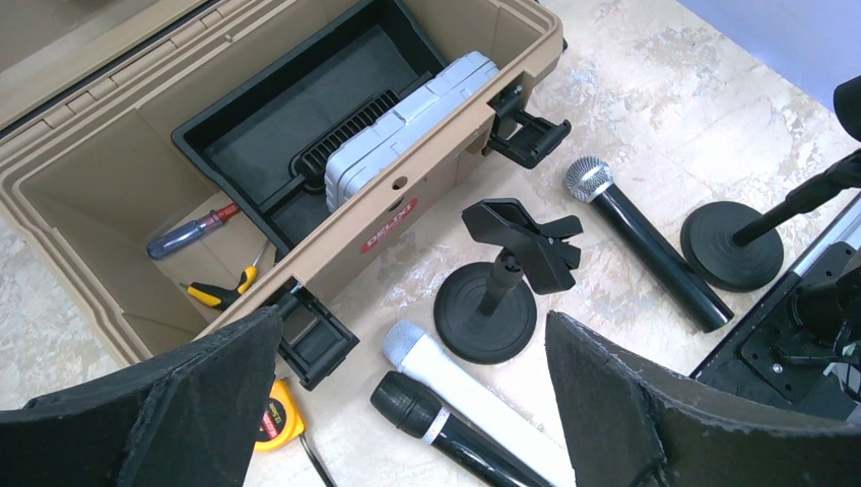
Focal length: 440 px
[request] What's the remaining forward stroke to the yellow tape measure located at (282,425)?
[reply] 6.8 centimetres.
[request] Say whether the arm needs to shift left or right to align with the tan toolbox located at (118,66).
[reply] Left.
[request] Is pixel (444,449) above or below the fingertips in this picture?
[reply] Below.
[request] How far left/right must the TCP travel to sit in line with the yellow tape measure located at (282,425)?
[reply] Left by 13.9 centimetres.
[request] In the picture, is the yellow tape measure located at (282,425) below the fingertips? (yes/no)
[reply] Yes.
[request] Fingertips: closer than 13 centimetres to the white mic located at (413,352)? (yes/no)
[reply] No.
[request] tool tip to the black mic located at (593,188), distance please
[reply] 39.7 centimetres.
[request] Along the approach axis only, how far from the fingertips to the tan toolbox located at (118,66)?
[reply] 27.2 centimetres.
